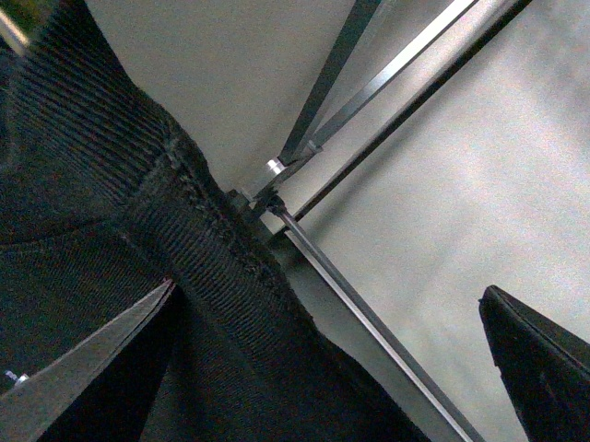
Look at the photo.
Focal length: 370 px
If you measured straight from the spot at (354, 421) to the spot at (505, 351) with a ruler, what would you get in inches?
approximately 1.7 in

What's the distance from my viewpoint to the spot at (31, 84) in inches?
approximately 2.6 in

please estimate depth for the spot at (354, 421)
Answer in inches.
approximately 3.8 in

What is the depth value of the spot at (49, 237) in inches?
approximately 3.7 in

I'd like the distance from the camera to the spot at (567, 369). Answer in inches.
approximately 2.8 in

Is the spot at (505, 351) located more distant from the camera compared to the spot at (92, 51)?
yes

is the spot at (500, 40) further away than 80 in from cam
no

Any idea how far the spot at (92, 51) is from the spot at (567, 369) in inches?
approximately 4.3 in

